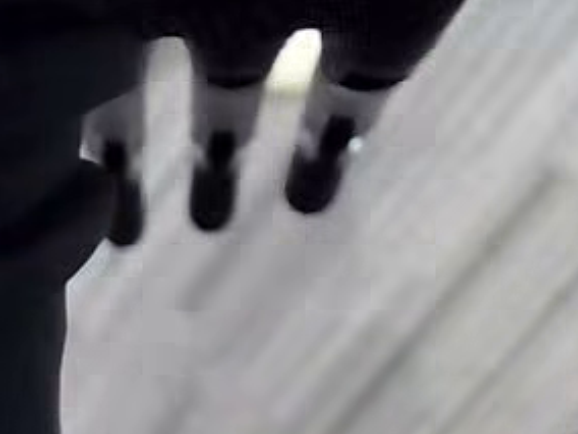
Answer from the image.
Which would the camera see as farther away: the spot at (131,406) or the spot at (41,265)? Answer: The spot at (131,406)
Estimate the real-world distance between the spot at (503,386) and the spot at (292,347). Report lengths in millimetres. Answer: 197mm
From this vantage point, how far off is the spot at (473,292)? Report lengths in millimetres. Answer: 616mm
